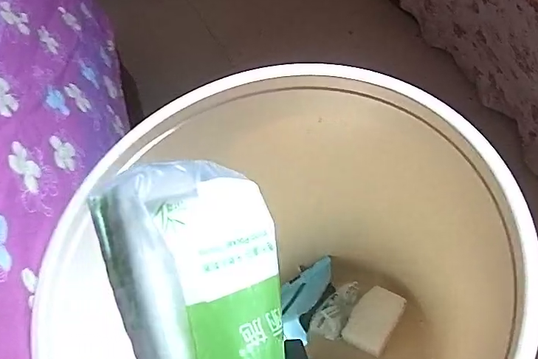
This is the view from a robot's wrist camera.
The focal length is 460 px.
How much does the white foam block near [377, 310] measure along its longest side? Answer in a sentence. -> A ruler laid along the white foam block near [377, 310] would read about 61 mm.
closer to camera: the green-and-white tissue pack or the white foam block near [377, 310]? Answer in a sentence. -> Comparing how far the green-and-white tissue pack and the white foam block near [377, 310] are from the camera, the nearer is the green-and-white tissue pack.
